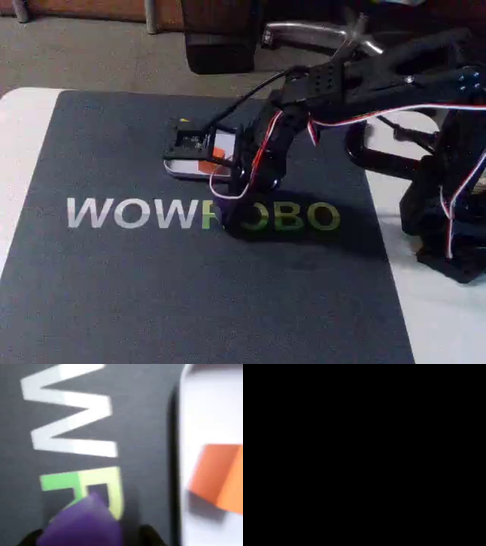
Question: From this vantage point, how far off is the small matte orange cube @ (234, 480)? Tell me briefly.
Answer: Around 70 mm.

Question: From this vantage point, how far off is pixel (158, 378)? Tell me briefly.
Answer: Around 95 mm.

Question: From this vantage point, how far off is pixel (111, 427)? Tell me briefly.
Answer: Around 95 mm.

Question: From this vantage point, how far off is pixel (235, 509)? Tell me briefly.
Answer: Around 70 mm.

